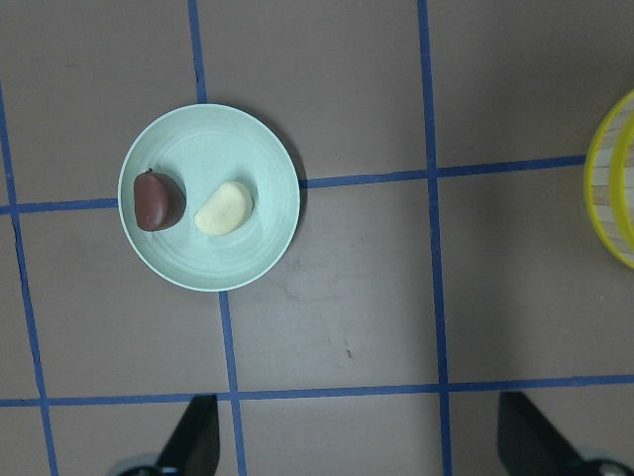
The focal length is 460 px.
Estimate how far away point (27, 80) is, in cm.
52.2
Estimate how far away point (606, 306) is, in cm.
48.9
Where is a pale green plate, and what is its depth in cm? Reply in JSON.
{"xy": [205, 146], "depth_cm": 50.7}
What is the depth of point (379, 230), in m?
0.504
